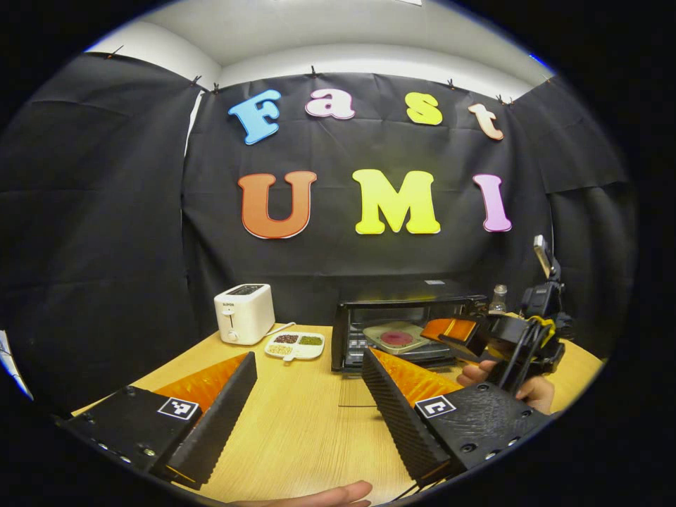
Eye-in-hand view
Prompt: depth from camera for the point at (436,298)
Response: 0.433 m

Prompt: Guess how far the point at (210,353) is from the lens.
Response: 0.456 m

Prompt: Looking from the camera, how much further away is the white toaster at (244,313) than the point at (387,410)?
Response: 0.433 m

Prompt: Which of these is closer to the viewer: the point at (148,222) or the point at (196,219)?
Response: the point at (148,222)

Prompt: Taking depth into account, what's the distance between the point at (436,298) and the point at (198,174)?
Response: 1.008 m

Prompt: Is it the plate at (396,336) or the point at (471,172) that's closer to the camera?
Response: the plate at (396,336)

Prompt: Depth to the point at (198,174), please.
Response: 0.783 m

